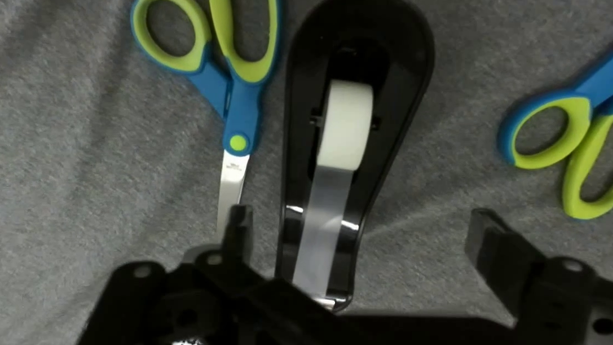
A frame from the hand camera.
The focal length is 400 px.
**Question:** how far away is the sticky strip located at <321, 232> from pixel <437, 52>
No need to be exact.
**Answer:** about 12cm

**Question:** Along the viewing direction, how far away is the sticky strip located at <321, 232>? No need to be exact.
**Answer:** about 21cm

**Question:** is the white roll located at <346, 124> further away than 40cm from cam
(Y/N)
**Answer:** N

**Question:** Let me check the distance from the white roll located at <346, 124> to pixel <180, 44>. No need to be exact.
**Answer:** about 12cm

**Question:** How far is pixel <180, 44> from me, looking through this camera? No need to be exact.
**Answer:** about 23cm

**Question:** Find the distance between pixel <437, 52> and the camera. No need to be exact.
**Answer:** about 23cm

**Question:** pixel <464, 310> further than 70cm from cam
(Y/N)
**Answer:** N

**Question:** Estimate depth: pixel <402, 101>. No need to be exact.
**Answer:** about 19cm

